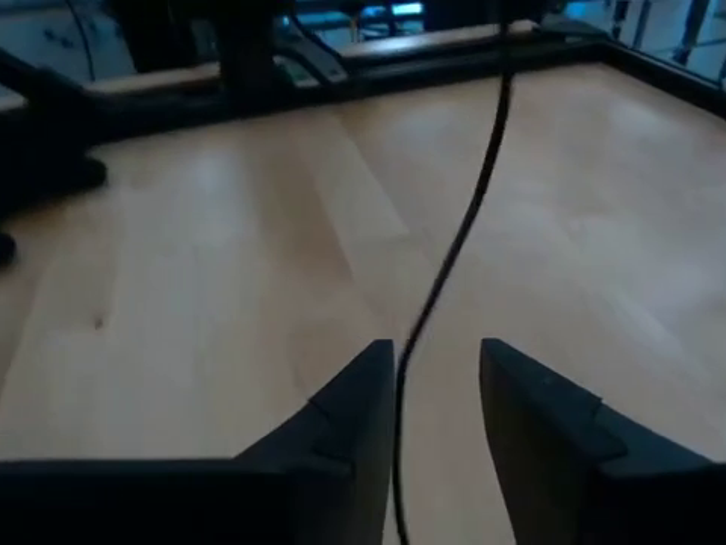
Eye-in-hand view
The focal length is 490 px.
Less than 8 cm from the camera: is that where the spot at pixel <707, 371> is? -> No.
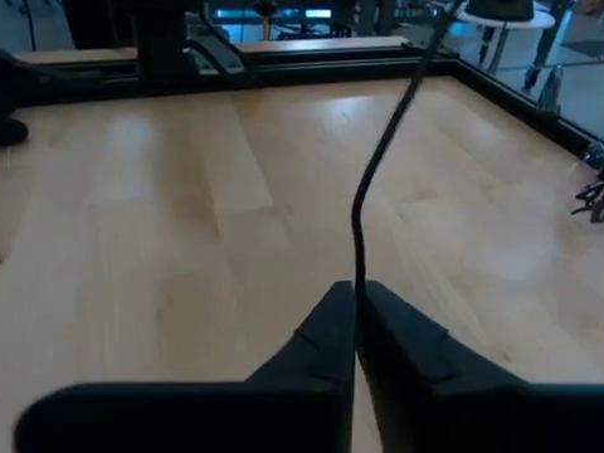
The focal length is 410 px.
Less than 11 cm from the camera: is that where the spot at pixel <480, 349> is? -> No.
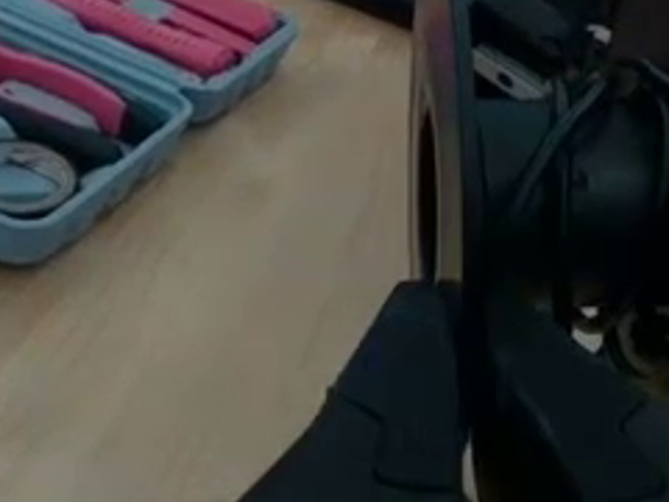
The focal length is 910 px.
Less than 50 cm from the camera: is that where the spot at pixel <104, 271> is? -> Yes.
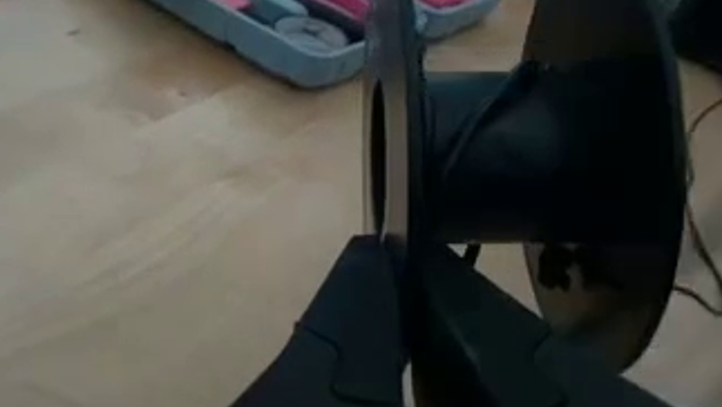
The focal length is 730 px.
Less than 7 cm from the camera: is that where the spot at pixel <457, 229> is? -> No.
